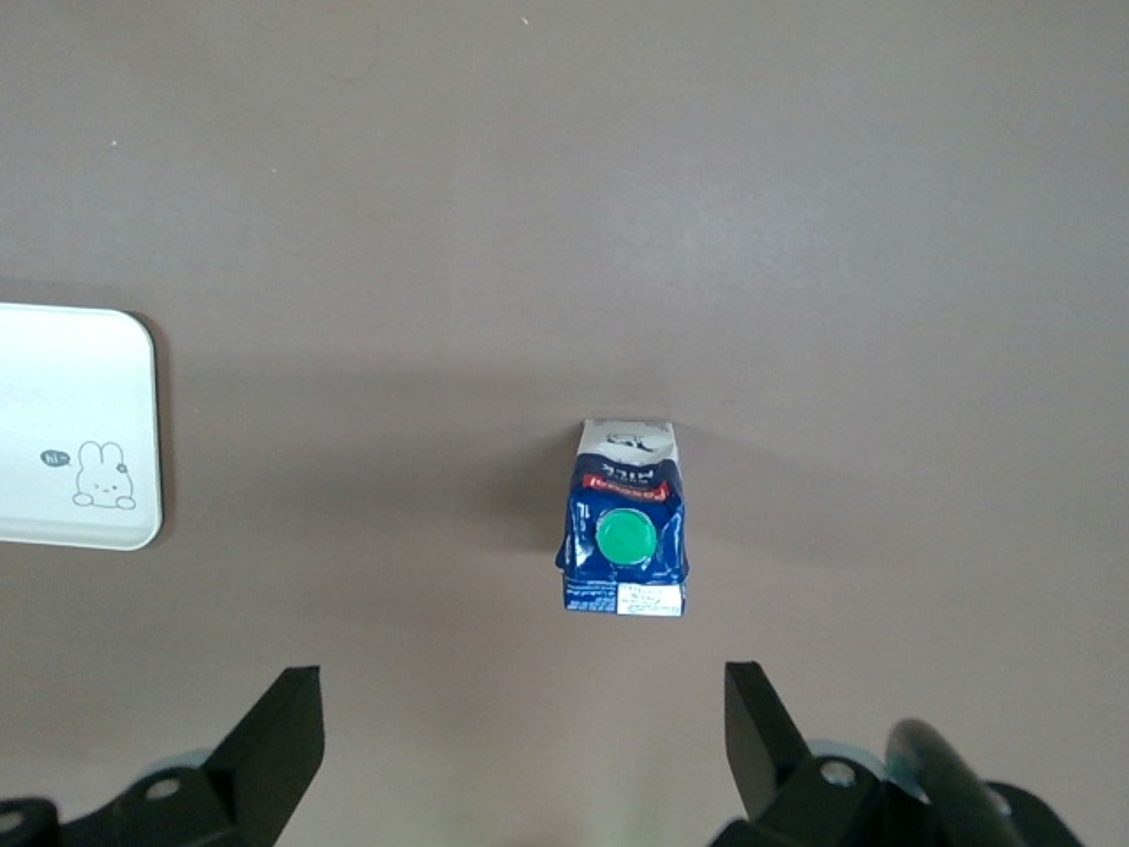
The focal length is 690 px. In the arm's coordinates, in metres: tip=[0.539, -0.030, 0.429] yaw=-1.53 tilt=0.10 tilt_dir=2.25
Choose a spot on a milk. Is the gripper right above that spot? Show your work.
Milk: pixel (625, 523)
Spot straight below the gripper: (593, 406)
Gap right in the image ≈ 0.027 m
Gap up in the image ≈ -0.037 m
Image right, in the arm's axes = (cos(yaw), sin(yaw)) = (cos(-1.53), sin(-1.53)) = (0.041, -0.999)
Image up, in the arm's axes = (-sin(yaw), cos(yaw)) = (0.999, 0.041)
Move = gap right × image right + gap up × image up = 0.027 × (0.041, -0.999) + (-0.037) × (0.999, 0.041) = (-0.036, -0.028) m
Target = tip + move = (0.539, -0.030) + (-0.036, -0.028) = (0.503, -0.058) m
Length of the move = √((-0.036)² + (-0.028)²) = 0.046 m
Lined up (within 0.02 m)? 0.046 ≥ 0.02, so no
